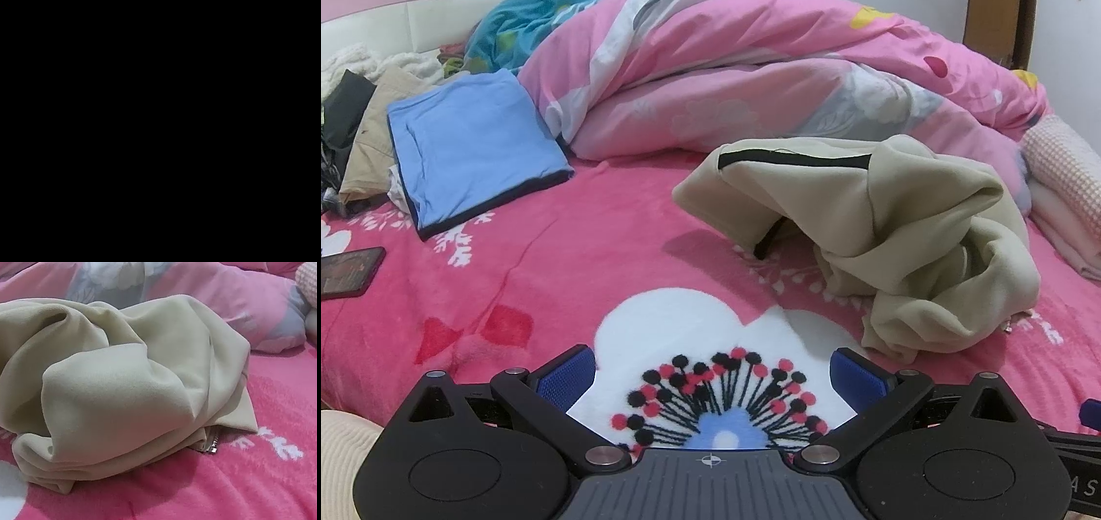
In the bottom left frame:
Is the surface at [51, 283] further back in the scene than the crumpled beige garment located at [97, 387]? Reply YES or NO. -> YES
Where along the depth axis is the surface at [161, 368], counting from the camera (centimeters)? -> 23.2 cm
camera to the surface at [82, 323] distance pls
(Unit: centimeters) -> 20.1 cm
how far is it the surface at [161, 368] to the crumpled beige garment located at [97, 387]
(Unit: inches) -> 2.3 in
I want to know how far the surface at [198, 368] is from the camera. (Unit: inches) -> 10.4 in
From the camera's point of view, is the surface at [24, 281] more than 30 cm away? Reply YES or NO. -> YES
